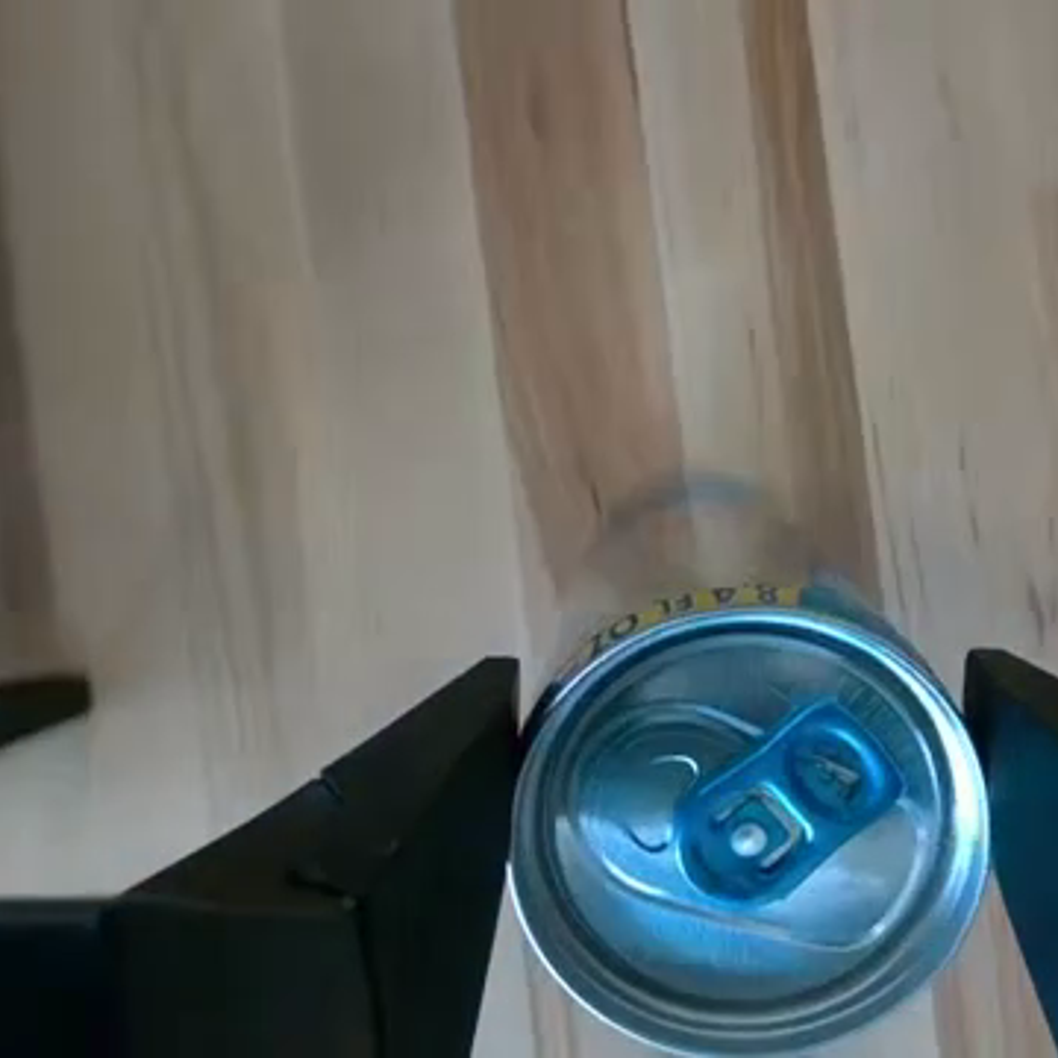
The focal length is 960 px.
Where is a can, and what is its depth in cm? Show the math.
Pixel: (750, 868)
Endpoints: (550, 970), (891, 629)
Size in the image = sqrt((891 - 550)^2 + (970 - 629)^2) = 482 px
Physical size ≈ 5.0 cm
Distance = focal length * physical size / size in the image = 960 * 5.0 / 482 = 10.0 cm
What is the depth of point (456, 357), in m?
0.237
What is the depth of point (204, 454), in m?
0.240
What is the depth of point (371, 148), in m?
0.238
